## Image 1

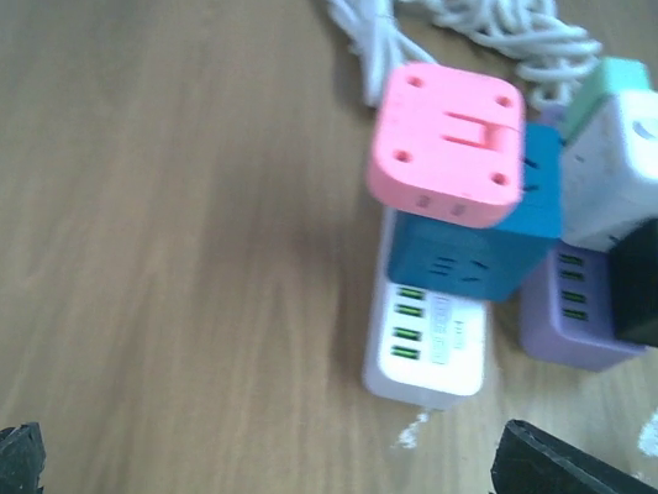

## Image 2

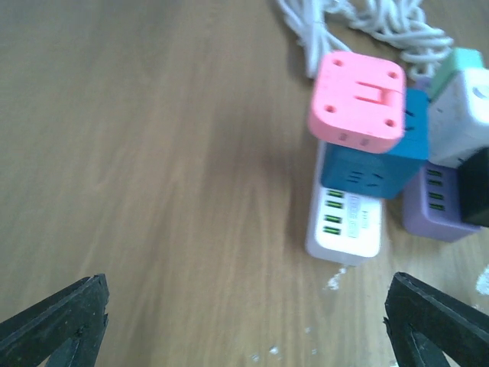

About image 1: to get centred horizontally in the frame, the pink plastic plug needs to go left.
